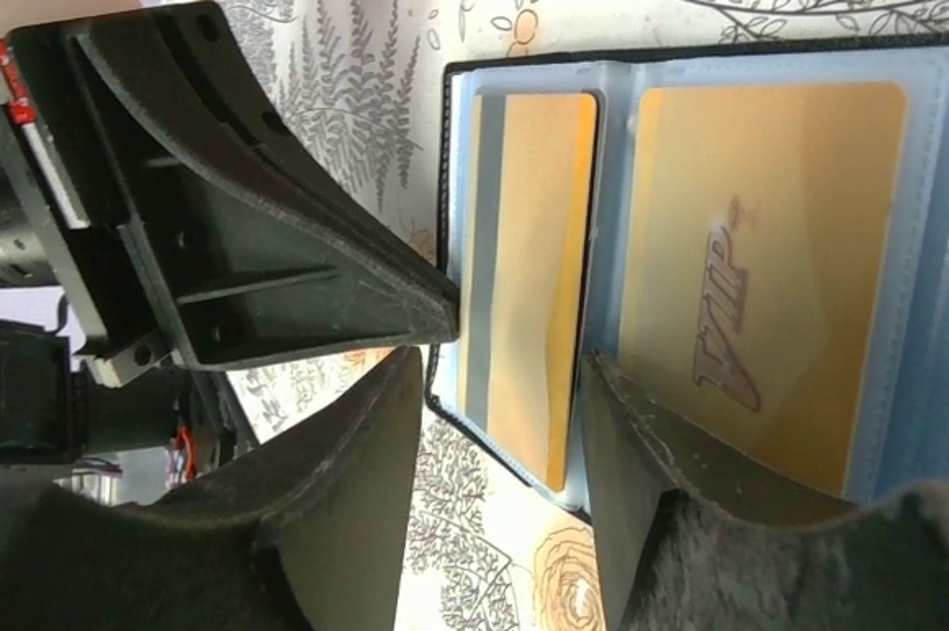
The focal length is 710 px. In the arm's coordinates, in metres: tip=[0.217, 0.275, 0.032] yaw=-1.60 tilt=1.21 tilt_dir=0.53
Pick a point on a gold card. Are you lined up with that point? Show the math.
Gold card: pixel (763, 183)
Where the gripper would land, going straight down: (549, 361)
Gap right in the picture ≈ 0.057 m
Gap up in the picture ≈ 0.032 m
Picture right, in the arm's axes = (cos(yaw), sin(yaw)) = (cos(-1.60), sin(-1.60)) = (-0.029, -1.000)
Picture up, in the arm's axes = (-sin(yaw), cos(yaw)) = (1.000, -0.029)
Move = gap right * picture right + gap up * picture up = 0.057 * (-0.029, -1.000) + 0.032 * (1.000, -0.029) = (0.030, -0.058) m
Target = tip + move = (0.217, 0.275) + (0.030, -0.058) = (0.247, 0.217) m
Length of the move = sqrt(0.030^2 + (-0.058)^2) = 0.065 m
Lined up (within 0.02 m)? 0.065 >= 0.02, so no
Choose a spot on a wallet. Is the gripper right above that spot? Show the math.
Wallet: pixel (815, 221)
Where the gripper would land, going straight down: (549, 361)
Gap right in the picture ≈ 0.065 m
Gap up in the picture ≈ 0.025 m
Picture right, in the arm's axes = (cos(yaw), sin(yaw)) = (cos(-1.60), sin(-1.60)) = (-0.029, -1.000)
Picture up, in the arm's axes = (-sin(yaw), cos(yaw)) = (1.000, -0.029)
Move = gap right * picture right + gap up * picture up = 0.065 * (-0.029, -1.000) + 0.025 * (1.000, -0.029) = (0.023, -0.066) m
Target = tip + move = (0.217, 0.275) + (0.023, -0.066) = (0.240, 0.209) m
Length of the move = sqrt(0.023^2 + (-0.066)^2) = 0.070 m
Lined up (within 0.02 m)? 0.070 >= 0.02, so no
